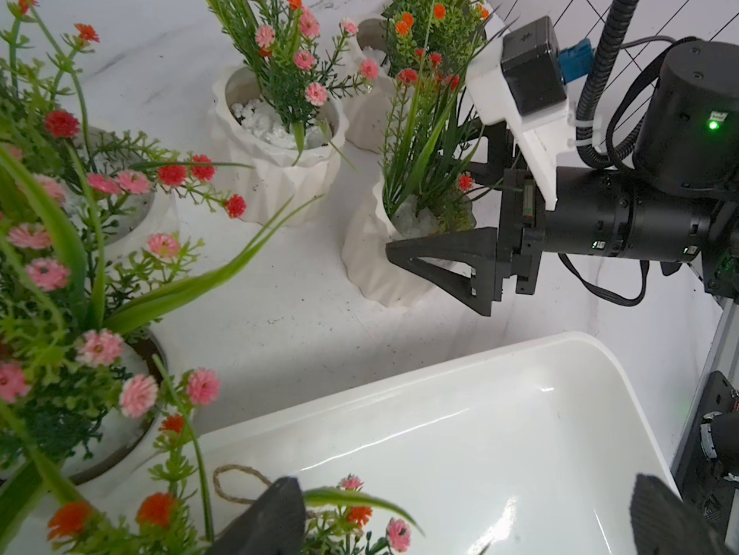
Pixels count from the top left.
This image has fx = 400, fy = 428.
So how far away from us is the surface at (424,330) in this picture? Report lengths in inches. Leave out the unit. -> 13.5
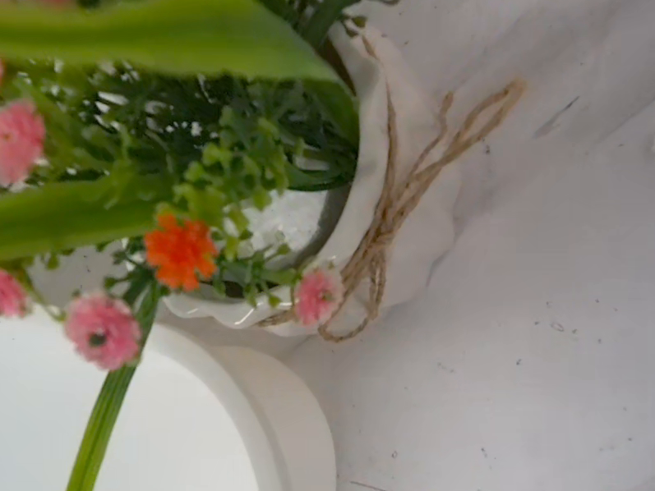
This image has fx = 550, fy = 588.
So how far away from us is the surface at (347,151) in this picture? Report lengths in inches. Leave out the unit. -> 5.1
